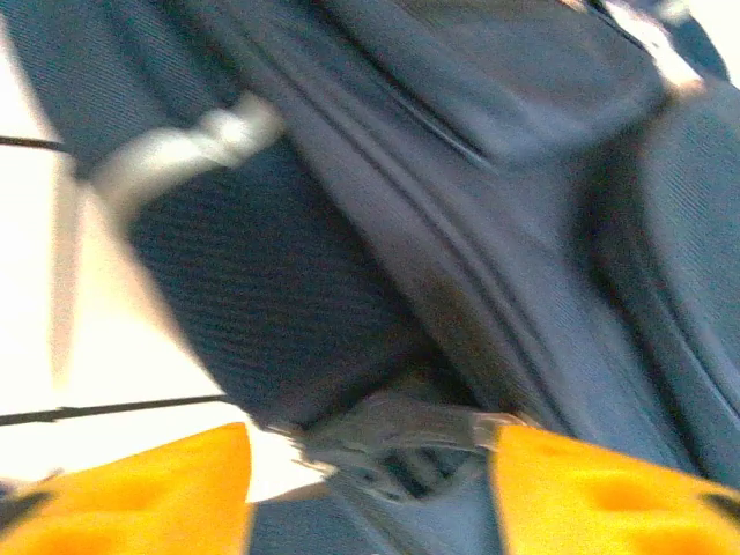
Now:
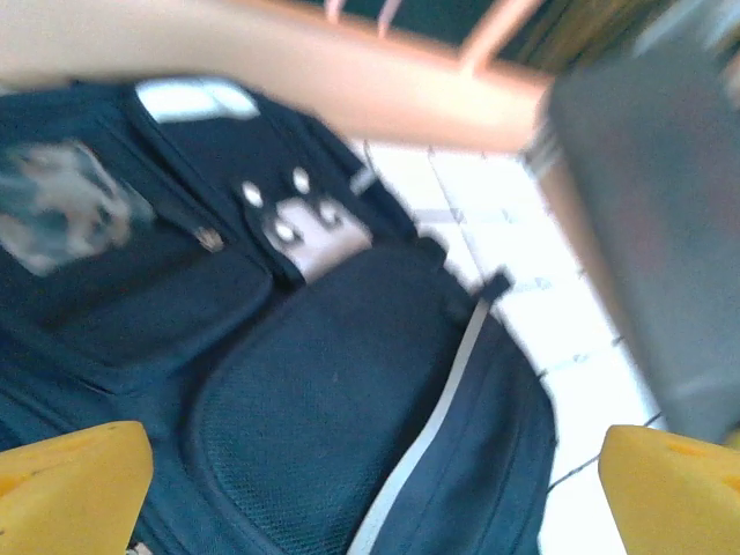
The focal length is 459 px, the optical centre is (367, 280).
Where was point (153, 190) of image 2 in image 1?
out of view
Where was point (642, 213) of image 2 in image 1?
out of view
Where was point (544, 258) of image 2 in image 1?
out of view
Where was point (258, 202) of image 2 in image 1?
out of view
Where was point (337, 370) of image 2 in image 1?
out of view
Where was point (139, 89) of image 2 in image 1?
out of view
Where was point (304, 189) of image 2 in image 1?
out of view
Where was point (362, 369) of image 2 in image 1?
out of view
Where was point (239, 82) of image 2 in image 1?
out of view
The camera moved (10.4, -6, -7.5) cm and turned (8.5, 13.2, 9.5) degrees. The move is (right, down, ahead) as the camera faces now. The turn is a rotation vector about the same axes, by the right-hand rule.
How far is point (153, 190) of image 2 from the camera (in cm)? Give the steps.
In image 1: out of view, so can't triangulate
Depth by eye ≈ 26.5 cm
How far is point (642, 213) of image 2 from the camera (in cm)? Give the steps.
In image 1: out of view, so can't triangulate
Depth by eye ≈ 18.6 cm
